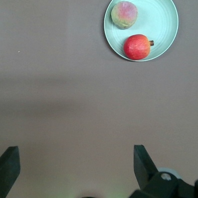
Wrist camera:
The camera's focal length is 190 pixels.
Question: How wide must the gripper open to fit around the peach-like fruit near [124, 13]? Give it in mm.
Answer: Around 73 millimetres, I'd say.

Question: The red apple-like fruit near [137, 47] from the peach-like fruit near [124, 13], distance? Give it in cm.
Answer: I'd say 10.0 centimetres.

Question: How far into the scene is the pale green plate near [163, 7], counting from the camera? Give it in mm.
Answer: That's 584 millimetres.

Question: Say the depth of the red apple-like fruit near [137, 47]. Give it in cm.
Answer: Approximately 54.8 centimetres.

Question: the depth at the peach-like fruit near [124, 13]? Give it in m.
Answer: Depth: 0.533 metres.

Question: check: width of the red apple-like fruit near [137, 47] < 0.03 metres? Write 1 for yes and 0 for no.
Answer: 0

